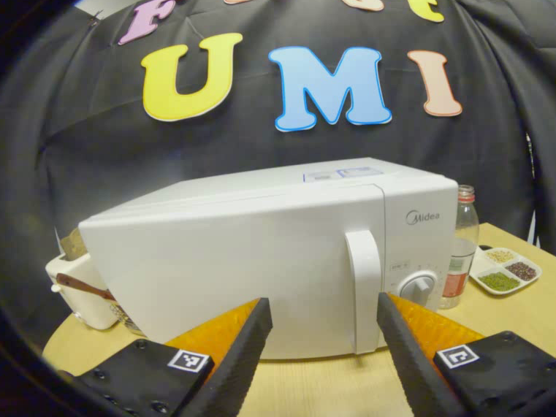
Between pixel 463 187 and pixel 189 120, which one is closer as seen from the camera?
pixel 463 187

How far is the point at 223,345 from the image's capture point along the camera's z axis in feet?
0.302

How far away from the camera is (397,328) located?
0.304 ft

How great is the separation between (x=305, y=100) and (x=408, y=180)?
533 mm

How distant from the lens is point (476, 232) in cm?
25.2

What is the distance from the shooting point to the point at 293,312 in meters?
0.217

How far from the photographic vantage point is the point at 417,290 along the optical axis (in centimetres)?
18.7

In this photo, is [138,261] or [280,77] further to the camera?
[280,77]

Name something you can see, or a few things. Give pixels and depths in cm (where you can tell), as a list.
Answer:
- white microwave (262,261): 19.9 cm
- white appliance (91,309)
- clear bottle (464,247)

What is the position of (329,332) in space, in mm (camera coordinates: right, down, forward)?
(51, 161, 226)

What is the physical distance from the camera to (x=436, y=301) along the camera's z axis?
20.7cm

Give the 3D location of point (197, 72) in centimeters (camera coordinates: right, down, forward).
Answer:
(-27.4, -46.7, 58.4)

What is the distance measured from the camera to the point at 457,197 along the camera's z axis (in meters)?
0.164

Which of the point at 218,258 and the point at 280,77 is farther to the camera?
the point at 280,77

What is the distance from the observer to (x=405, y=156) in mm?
639

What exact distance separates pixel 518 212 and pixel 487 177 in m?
0.299

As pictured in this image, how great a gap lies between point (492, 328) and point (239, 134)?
76.4 centimetres

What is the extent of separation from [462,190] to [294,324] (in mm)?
291
